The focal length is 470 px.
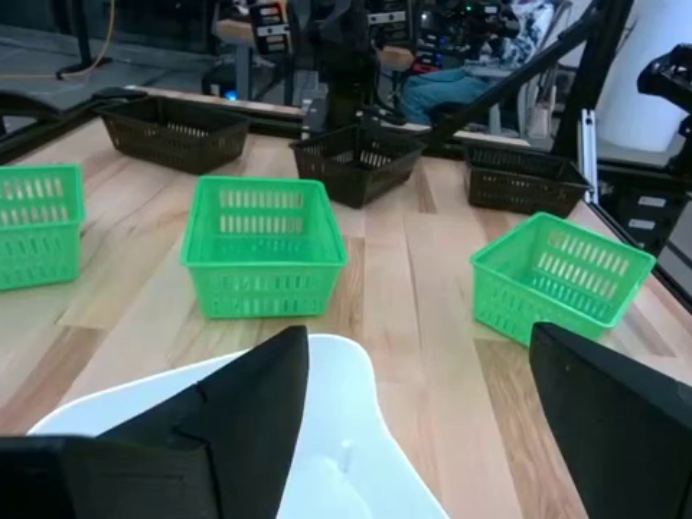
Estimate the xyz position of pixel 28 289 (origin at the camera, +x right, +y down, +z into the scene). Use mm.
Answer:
(-234, 22, 358)

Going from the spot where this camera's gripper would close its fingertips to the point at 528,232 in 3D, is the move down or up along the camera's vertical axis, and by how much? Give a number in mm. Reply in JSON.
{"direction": "up", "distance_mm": 46}

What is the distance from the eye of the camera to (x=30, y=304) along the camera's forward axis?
34.5cm

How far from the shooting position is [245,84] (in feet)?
7.248

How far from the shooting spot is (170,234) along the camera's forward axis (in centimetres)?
45.0

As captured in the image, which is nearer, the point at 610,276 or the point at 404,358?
the point at 404,358

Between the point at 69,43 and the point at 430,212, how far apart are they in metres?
5.555

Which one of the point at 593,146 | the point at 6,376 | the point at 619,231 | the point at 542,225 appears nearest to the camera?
the point at 6,376

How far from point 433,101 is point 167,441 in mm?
2451

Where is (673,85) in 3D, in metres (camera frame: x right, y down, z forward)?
(0.507, -0.269, 0.686)

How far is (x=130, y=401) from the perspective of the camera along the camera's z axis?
18.6 centimetres

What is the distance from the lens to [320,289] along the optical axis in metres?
0.342

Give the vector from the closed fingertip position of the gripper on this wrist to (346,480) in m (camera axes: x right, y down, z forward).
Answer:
(-0.017, 0.098, 0.139)

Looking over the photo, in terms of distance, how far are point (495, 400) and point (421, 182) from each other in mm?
392

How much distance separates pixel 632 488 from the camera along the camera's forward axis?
68mm

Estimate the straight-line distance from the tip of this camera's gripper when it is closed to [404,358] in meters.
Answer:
0.238

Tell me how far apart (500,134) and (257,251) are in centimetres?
65.4

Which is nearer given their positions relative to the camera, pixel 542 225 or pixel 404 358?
pixel 404 358

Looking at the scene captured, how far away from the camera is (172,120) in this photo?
731 millimetres

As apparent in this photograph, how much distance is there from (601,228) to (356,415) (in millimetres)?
509

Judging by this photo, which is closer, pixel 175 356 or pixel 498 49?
pixel 175 356

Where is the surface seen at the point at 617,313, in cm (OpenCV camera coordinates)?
(21.8, 4.3, 36.0)

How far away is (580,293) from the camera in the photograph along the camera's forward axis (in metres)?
0.431

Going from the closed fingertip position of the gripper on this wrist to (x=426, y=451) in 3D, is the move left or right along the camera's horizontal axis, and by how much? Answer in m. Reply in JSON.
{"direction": "right", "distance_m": 0.030}

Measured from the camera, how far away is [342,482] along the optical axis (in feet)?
0.812

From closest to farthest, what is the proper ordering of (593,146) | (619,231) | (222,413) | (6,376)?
(222,413)
(6,376)
(619,231)
(593,146)

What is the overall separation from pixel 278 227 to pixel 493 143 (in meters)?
0.510
